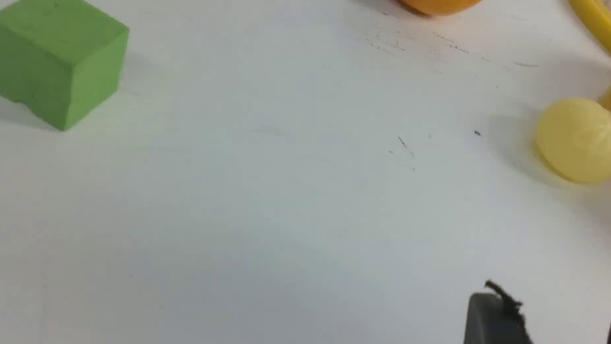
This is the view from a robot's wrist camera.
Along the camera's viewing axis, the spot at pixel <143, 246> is 22 cm out.
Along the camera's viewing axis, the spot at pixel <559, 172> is 36 cm out.
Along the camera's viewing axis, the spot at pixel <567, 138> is 34 cm out.
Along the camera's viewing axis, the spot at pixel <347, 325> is 23 cm out.
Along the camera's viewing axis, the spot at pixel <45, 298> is 20 cm out.
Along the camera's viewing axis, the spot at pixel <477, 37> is 43 cm out.
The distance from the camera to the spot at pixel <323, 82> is 33 cm.
